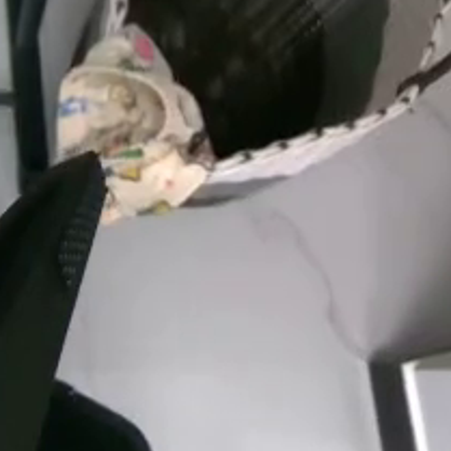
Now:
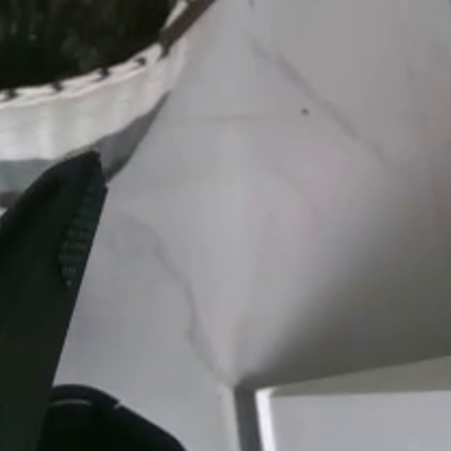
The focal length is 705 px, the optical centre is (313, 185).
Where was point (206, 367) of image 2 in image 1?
[343, 345]
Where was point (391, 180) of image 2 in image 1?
out of view
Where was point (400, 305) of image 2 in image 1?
out of view
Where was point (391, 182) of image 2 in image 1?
out of view
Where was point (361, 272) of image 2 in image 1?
out of view
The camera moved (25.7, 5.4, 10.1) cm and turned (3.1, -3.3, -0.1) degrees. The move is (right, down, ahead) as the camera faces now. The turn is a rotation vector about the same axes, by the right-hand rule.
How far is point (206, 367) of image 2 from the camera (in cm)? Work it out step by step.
Match in image 1: (343, 345)
Lens distortion: small
Corrected for the turn = (343, 345) rotated by (-3.1, 3.3, 0.1) degrees = (384, 387)
Disparity in x = 384 - 206 = 178 px
Pixels from centre = 384 - 313 = 71 px
Depth = (focal length × move right - pixels from centre × move ahead) / disparity = (705 × 25.7 - 71 × 10.1) / 178 = (18118.5 - 717.1) / 178 = 17401.4 / 178 = 97.8 cm
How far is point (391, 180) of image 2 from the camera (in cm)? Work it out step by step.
Match in image 1: out of view, so can't triangulate
Depth ≈ 117.4 cm
